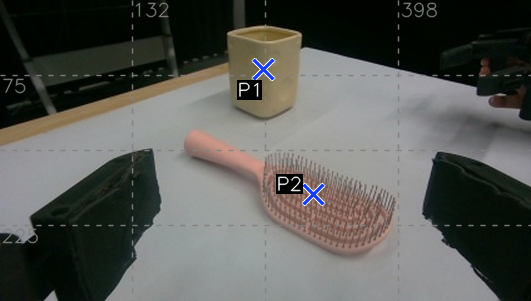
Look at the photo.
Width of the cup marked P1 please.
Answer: 9.8 centimeters, roughly.
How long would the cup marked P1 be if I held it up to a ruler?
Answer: It's 14.2 centimeters long.
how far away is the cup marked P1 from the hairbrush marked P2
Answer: About 17.8 centimeters, straight-line.
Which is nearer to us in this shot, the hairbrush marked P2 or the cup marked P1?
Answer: The hairbrush is closer to the camera.
